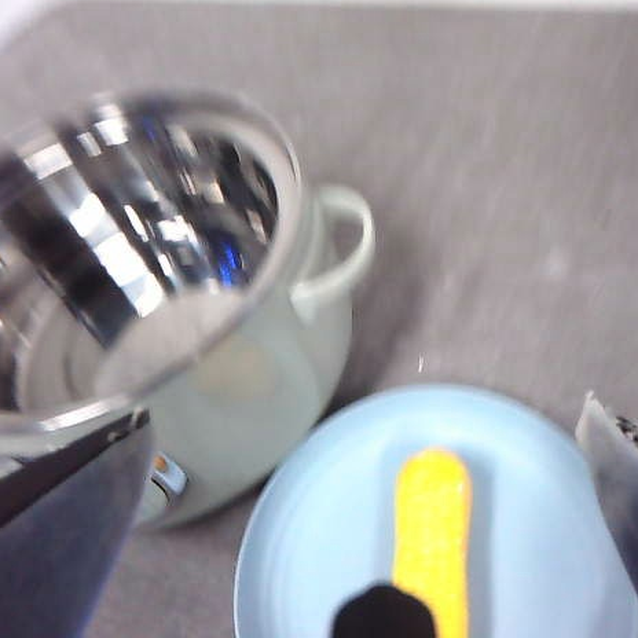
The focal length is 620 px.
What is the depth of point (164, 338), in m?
0.430
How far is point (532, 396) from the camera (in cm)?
38.3
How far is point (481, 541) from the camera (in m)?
0.332
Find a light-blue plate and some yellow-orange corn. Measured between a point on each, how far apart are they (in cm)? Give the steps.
Light-blue plate: pixel (547, 576), depth ~ 31.6 cm
Yellow-orange corn: pixel (435, 490), depth ~ 31.5 cm
Difference across the image ~ 7.2 cm
Depth difference = 31.6 - 31.5 = 0.1 cm
Total distance = sqrt(difference across the image**2 + depth difference**2) = sqrt(7.2**2 + 0.1**2) = 7.2 cm
